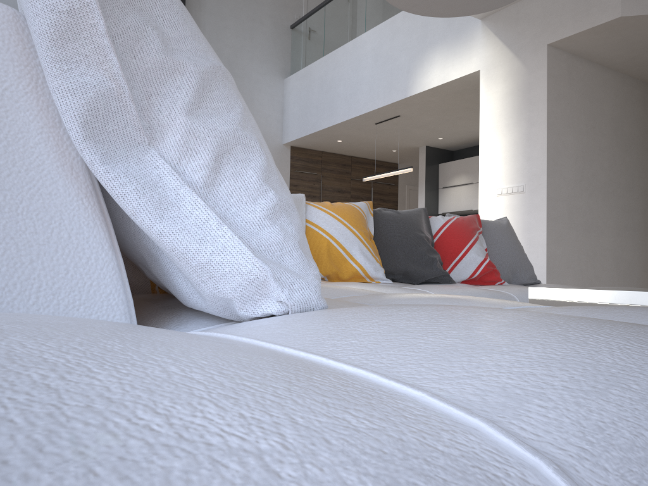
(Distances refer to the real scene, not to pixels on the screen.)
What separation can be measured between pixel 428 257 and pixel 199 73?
2.21 m

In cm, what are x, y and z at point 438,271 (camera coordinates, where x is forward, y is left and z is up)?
(268, -55, -13)

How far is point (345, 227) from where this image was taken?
2.51 metres

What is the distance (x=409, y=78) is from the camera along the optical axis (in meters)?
6.37

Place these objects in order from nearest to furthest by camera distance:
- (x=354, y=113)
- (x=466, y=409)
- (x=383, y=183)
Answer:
(x=466, y=409) → (x=354, y=113) → (x=383, y=183)

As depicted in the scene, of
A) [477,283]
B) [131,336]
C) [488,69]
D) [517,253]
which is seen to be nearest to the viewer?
[131,336]

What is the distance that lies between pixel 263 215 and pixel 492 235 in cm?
277

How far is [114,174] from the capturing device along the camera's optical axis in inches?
20.7

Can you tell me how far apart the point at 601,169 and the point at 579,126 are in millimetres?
489

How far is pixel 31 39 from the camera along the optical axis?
1.75ft

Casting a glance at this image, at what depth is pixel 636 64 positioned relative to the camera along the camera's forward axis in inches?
207

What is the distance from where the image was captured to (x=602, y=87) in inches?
209

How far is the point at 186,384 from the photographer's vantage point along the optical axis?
0.19 meters

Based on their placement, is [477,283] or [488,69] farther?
[488,69]

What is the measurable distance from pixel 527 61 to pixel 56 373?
17.9 ft

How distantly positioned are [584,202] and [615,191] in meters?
0.52

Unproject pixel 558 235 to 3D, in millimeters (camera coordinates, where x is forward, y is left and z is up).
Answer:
(4855, -2028, 68)

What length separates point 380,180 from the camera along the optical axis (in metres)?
9.94

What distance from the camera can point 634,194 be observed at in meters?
5.54

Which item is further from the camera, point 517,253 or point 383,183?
point 383,183

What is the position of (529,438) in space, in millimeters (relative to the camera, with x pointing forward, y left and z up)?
(200, -73, -70)

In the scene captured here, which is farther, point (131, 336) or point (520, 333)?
point (520, 333)

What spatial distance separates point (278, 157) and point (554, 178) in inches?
193
